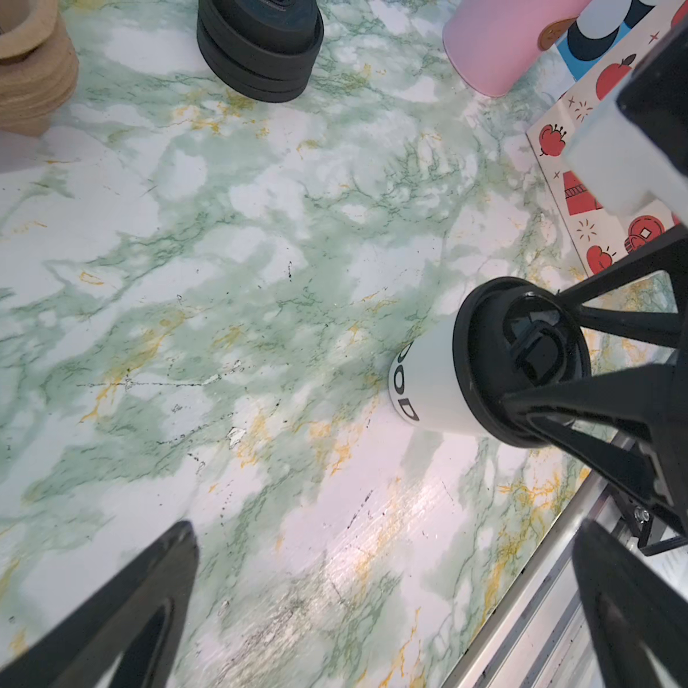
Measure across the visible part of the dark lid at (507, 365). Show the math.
Actual span ≈ 7.5 cm
Edges: (475, 415), (553, 297)
Apparent span = √((553 − 475)² + (415 − 297)²) = 141 px
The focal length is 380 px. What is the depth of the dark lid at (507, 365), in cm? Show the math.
Distance = focal length × actual span / apparent span = 380 × 7.5 / 141 = 20.2 cm
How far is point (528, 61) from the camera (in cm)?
42.5
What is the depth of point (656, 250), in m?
0.176
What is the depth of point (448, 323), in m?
0.229
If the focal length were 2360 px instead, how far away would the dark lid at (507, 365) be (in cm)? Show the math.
Distance = focal length × actual span / apparent span = 2360 × 7.5 / 141 = 125.5 cm
